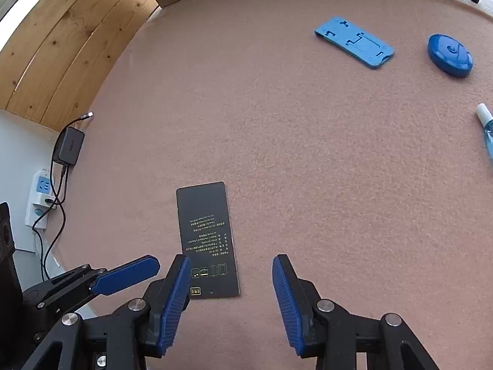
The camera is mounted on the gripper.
How long is the card at (207, 241), measured along its longest visible side? Measure in mm. Just the number.
Answer:
97
The blue phone stand at (354, 47) or the power strip at (40, 199): which one is nearer the camera?
Answer:
blue phone stand
